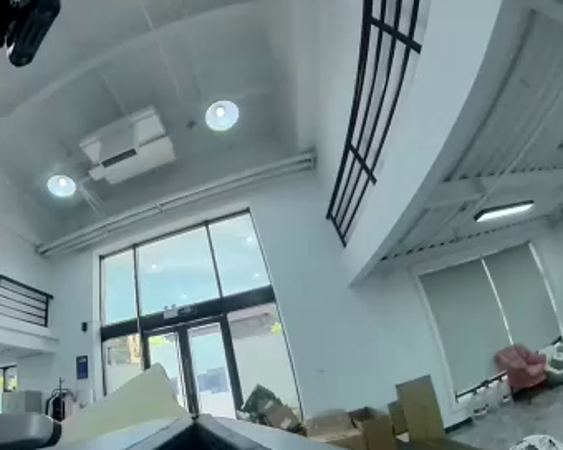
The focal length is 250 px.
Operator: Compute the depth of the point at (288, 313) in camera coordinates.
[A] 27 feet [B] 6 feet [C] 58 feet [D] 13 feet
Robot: D
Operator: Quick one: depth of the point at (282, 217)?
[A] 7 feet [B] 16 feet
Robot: B
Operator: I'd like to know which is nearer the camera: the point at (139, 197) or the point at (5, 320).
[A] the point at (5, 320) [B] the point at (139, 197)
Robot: A
